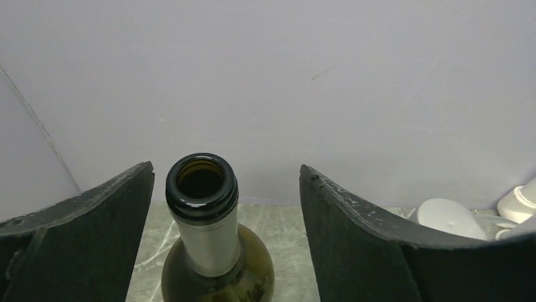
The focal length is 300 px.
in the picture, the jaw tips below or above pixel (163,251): above
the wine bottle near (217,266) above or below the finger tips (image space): below
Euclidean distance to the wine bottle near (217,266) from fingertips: 4.7 centimeters
